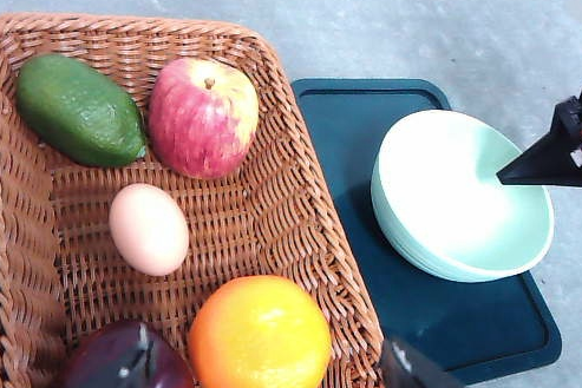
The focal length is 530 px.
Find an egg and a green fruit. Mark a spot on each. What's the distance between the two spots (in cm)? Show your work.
Egg: pixel (146, 221), depth ≈ 30.9 cm
Green fruit: pixel (76, 109), depth ≈ 31.8 cm
Offset across the image ≈ 7.9 cm
Depth offset = 31.8 − 30.9 = 0.9 cm
Total distance = √(offset across the image² + depth offset²) = √(7.9² + 0.9²) = 8.0 cm
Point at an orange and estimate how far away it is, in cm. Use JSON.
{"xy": [260, 340], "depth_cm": 27.4}
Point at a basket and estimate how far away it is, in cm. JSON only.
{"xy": [54, 280], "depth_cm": 31.1}
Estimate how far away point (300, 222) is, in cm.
34.4
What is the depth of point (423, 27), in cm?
56.2
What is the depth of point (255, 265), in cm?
36.3
